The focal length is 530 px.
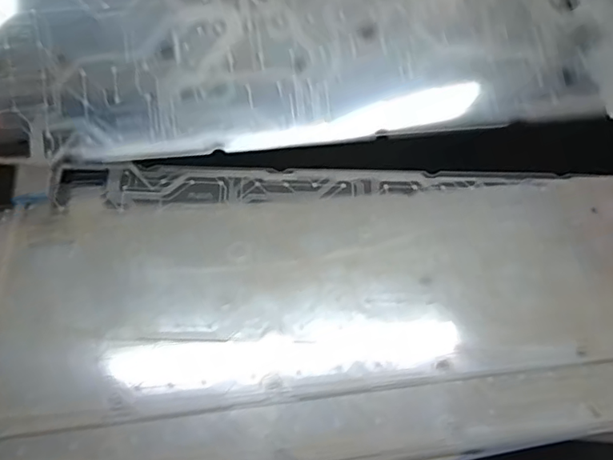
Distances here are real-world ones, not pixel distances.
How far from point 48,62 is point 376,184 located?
21.8 centimetres

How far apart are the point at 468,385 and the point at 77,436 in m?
0.230

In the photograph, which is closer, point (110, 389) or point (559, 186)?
point (110, 389)

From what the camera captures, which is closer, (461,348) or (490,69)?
(461,348)

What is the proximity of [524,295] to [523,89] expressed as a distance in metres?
0.130

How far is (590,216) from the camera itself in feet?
1.154

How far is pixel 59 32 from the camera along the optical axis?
1.157ft

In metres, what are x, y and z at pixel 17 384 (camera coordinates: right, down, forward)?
(-0.168, 0.091, 0.299)

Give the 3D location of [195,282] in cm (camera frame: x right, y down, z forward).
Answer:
(-6.8, 3.5, 32.8)

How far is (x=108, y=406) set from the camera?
0.295m

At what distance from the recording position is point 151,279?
32.8 centimetres

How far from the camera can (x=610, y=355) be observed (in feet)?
1.014

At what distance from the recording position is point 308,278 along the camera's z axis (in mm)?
327

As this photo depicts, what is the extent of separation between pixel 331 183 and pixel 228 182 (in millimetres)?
69

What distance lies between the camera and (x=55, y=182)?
1.178 feet

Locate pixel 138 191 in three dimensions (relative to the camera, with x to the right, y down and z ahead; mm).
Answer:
(-110, -22, 359)

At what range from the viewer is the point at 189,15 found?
353 mm

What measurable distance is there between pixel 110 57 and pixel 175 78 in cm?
4.2

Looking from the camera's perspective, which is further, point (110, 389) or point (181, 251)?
point (181, 251)

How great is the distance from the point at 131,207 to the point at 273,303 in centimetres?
11.5

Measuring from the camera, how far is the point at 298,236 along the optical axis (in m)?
0.342
